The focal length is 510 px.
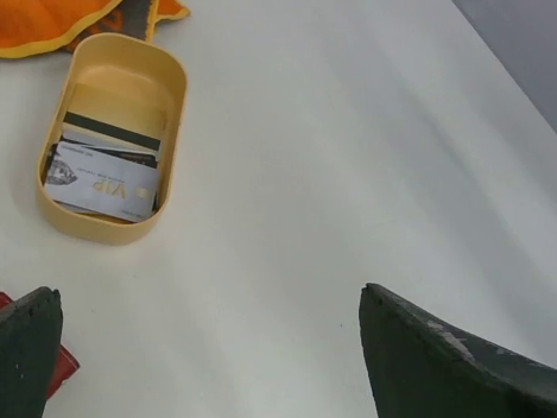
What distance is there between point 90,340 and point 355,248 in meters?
0.262

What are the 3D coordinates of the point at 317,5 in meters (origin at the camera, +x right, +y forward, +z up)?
(0.046, 0.664, 0.255)

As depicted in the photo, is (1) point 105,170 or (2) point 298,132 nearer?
(1) point 105,170

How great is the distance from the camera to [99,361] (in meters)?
0.354

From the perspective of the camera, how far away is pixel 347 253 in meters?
0.498

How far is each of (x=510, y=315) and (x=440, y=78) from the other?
1.029 ft

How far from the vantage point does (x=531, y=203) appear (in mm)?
655

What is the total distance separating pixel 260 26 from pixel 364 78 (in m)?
0.138

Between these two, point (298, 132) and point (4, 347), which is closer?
point (4, 347)

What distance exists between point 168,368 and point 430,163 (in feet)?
1.270

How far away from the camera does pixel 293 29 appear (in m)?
0.622

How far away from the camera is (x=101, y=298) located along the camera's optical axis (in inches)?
14.78

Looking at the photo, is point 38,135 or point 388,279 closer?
point 38,135

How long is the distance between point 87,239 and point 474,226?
415 millimetres

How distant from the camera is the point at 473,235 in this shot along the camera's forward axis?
1.917ft

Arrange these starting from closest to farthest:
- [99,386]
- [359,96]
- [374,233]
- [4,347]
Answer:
1. [4,347]
2. [99,386]
3. [374,233]
4. [359,96]

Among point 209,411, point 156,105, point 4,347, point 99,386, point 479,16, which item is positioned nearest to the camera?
point 4,347

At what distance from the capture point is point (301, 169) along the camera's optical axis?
522mm

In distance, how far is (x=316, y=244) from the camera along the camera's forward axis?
48.8cm

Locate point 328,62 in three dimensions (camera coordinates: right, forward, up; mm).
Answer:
(56, 619, 171)

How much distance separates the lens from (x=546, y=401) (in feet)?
0.229

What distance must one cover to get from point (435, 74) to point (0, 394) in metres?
0.686

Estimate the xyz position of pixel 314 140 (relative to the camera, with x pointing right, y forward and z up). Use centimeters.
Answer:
(3.5, 54.9, 7.1)
